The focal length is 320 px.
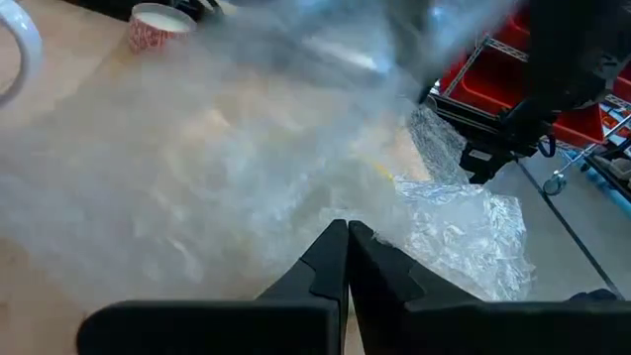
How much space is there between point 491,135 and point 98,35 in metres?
0.464

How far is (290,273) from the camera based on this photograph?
0.225ft

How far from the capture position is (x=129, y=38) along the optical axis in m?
0.276

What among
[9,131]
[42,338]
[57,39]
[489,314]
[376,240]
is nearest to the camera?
[489,314]

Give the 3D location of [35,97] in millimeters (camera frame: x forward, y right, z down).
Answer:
(207, -181, -51)

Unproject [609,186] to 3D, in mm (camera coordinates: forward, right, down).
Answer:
(2457, 2301, 74)

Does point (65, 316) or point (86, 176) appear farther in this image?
point (86, 176)

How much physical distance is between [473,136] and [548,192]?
2181 millimetres

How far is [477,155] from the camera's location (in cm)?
45.2

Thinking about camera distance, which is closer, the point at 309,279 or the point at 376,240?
the point at 309,279

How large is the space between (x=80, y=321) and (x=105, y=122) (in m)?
0.135

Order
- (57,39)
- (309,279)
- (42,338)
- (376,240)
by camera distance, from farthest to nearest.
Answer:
(57,39), (42,338), (376,240), (309,279)

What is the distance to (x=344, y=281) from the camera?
0.071 m

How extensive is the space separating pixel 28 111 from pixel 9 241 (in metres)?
0.093

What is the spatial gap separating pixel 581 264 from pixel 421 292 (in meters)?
2.286

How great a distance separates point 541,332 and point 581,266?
7.498ft

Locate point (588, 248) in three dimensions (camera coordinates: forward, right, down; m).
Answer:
(1.872, 1.632, 0.423)

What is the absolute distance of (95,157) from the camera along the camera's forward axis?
19.9 centimetres

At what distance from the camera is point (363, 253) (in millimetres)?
81

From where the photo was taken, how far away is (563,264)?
1.680 m

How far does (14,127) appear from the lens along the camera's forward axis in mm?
188

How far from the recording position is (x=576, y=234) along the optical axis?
75.71 inches

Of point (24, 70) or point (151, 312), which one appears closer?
point (151, 312)
